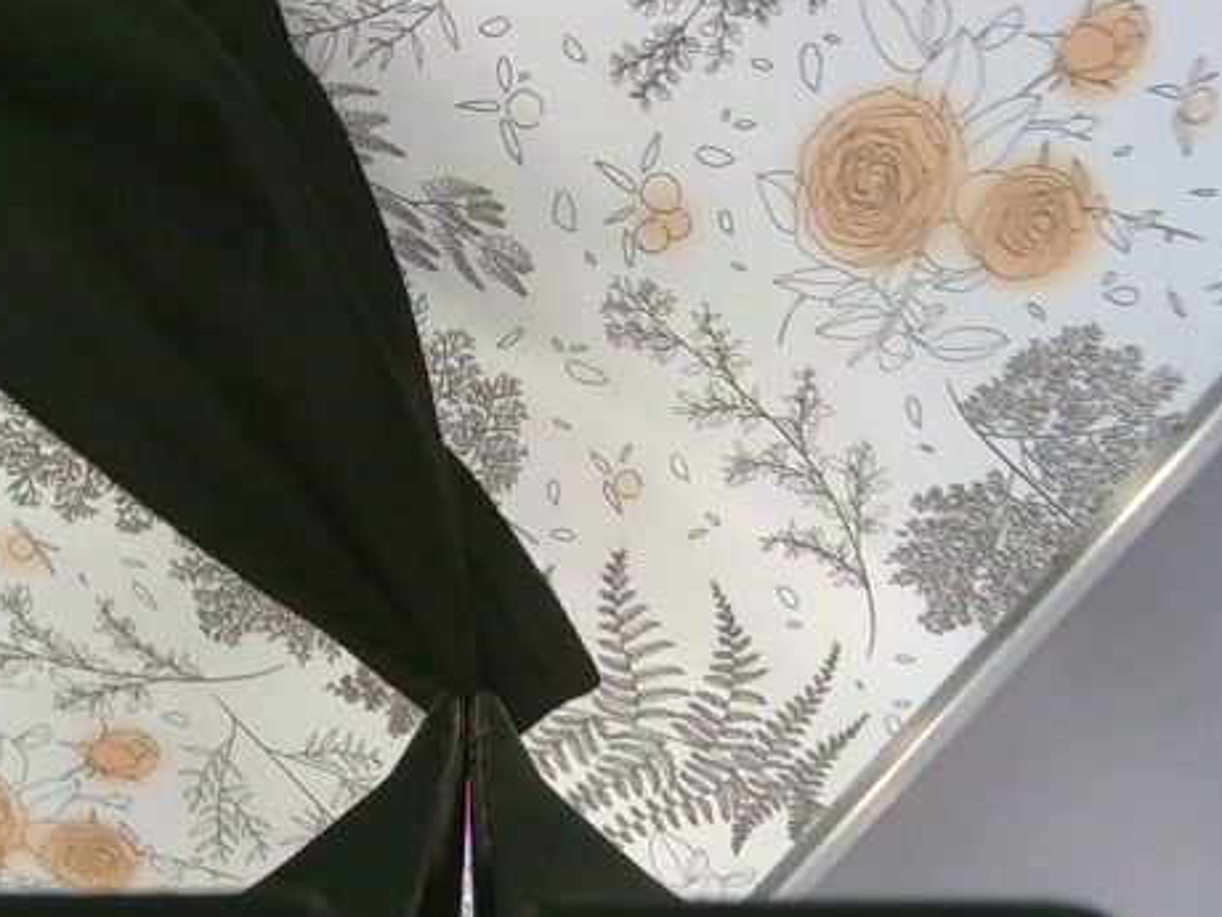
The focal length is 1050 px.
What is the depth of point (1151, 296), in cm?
26.1
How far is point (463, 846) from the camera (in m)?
0.097
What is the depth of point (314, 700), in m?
0.295
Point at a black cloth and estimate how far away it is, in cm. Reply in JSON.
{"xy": [65, 131], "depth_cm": 22.1}
